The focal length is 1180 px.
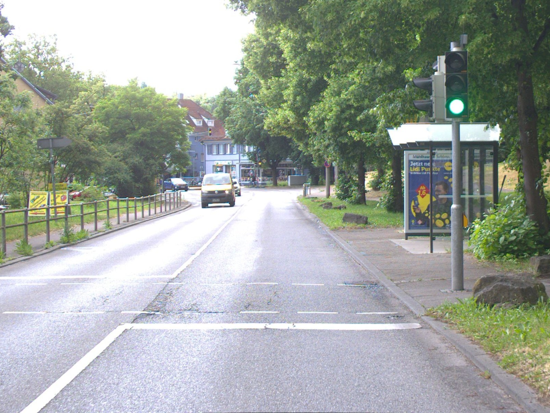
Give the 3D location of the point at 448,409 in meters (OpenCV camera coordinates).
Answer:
(1.20, 1.40, 8.18)

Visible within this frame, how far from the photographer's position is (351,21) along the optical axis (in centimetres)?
1872

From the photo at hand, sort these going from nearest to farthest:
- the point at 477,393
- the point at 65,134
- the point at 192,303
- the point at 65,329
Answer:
the point at 477,393
the point at 65,329
the point at 192,303
the point at 65,134

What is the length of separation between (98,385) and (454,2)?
12.7 m

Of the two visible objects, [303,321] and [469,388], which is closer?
[469,388]

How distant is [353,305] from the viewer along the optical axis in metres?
15.4

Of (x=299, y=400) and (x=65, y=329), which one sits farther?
(x=65, y=329)

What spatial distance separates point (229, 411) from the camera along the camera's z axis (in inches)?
320

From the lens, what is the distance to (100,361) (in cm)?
1046

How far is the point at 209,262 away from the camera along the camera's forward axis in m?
23.9

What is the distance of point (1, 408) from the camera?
8303mm

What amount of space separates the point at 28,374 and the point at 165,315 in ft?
14.6

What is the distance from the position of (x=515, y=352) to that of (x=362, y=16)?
8.86 metres

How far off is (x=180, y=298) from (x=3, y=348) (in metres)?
4.90

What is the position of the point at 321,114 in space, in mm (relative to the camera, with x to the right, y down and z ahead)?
(1714, -3359, 43102)

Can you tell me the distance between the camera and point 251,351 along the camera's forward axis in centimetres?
1111

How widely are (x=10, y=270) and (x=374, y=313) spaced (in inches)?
359

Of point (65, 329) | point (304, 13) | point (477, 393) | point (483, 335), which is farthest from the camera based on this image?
point (304, 13)

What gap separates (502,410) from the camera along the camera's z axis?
8.01 m

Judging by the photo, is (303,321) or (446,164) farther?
(446,164)

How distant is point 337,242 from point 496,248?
37.7ft

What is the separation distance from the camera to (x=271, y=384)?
365 inches

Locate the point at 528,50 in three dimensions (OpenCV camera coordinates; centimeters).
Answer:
(398, -243, 1846)
